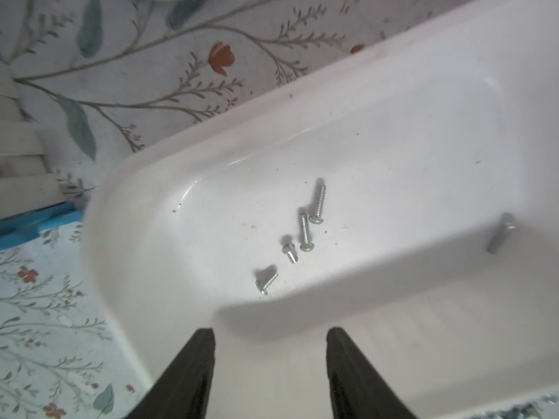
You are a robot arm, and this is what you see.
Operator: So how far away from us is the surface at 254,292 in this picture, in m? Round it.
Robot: roughly 0.17 m
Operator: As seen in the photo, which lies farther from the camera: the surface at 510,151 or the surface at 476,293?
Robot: the surface at 476,293
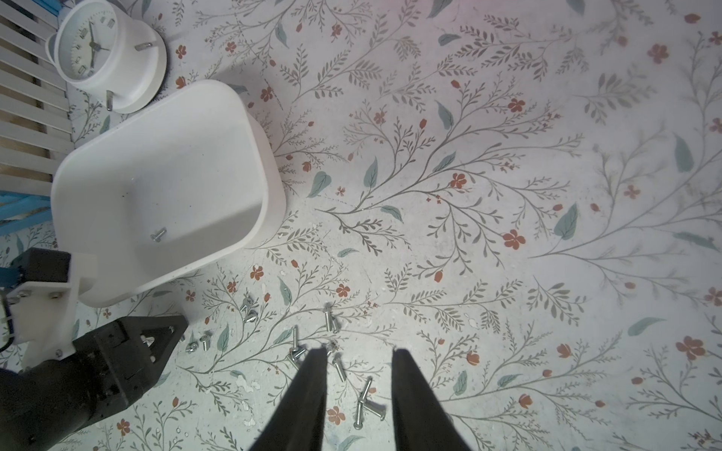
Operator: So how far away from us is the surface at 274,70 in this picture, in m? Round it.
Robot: roughly 0.31 m
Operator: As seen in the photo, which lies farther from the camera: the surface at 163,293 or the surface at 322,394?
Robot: the surface at 163,293
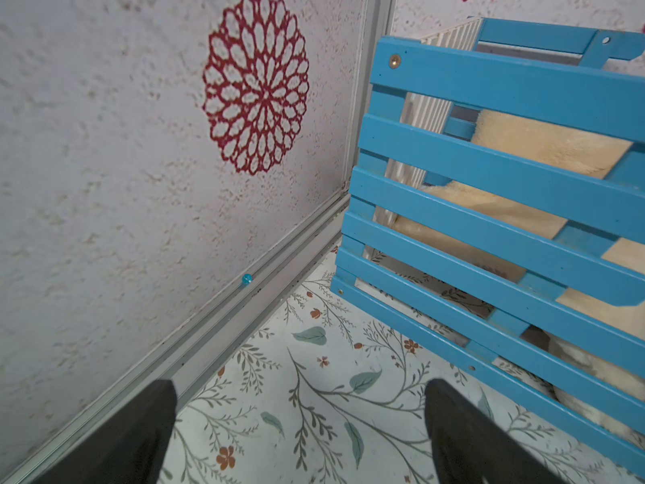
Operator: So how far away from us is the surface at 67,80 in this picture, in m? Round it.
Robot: roughly 0.16 m
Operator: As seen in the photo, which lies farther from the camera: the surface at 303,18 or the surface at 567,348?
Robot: the surface at 303,18
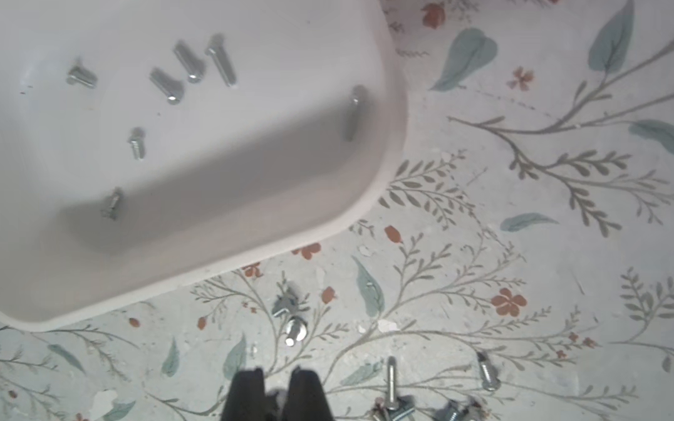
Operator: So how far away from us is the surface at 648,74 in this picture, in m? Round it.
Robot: roughly 0.20 m
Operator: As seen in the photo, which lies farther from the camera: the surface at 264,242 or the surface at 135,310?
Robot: the surface at 135,310
